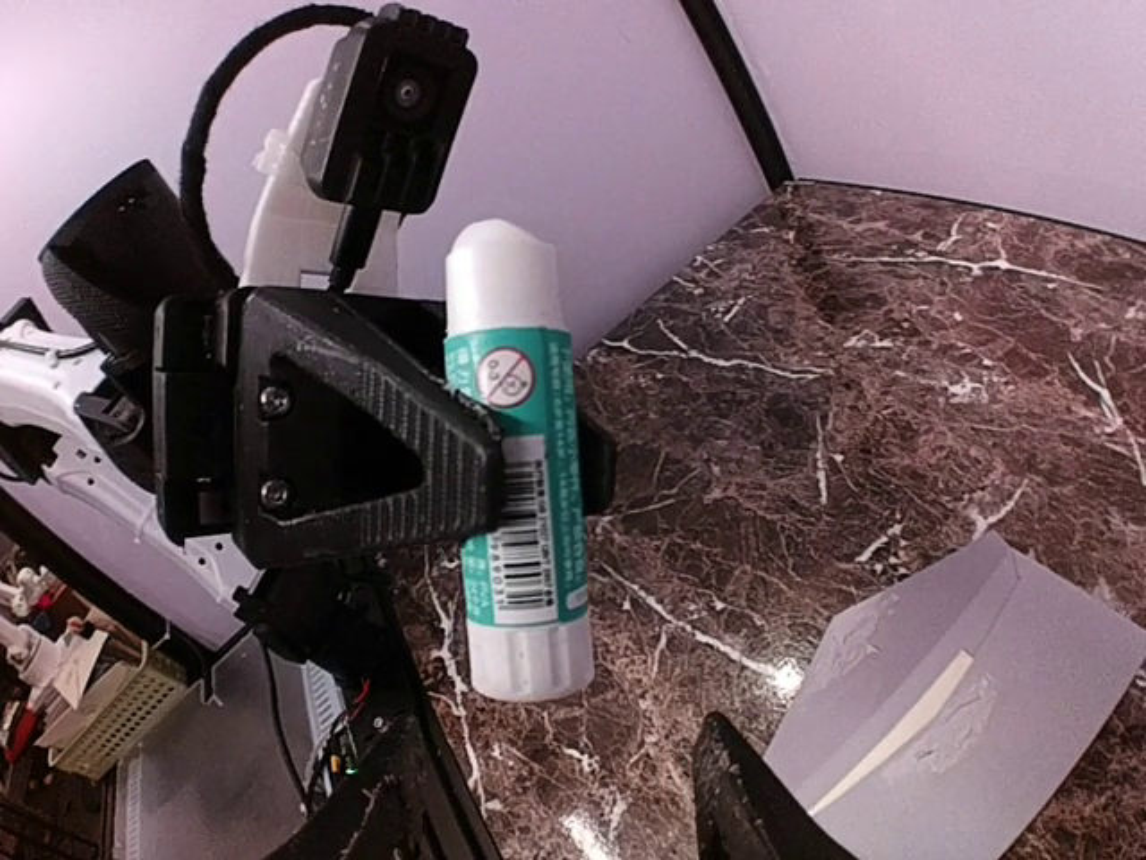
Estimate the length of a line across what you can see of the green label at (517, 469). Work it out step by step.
True size ≈ 5.1 cm
Edge pixels: (507, 331), (529, 625)
Size in pixels = sqrt((529 - 507)^2 + (625 - 331)^2) = 295 px
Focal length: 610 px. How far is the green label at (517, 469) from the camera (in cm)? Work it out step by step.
Depth = focal length * true size / size in pixels = 610 * 5.1 / 295 = 10.5 cm
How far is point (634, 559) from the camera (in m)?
0.456
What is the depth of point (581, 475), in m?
0.116
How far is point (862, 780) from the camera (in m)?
0.260
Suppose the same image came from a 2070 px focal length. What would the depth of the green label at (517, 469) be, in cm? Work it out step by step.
Depth = focal length * true size / size in pixels = 2070 * 5.1 / 295 = 35.8 cm
